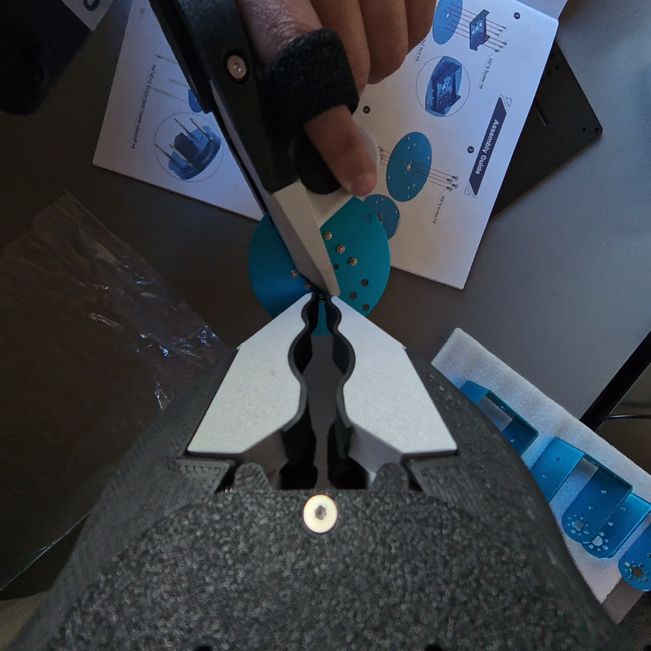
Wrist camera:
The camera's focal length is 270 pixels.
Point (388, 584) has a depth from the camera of 4.2 centimeters.
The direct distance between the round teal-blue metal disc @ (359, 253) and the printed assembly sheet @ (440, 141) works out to 13.2 centimeters.
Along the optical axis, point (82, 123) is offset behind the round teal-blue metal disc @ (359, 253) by 3.3 centimeters.
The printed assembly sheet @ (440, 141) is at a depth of 20.7 centimeters.
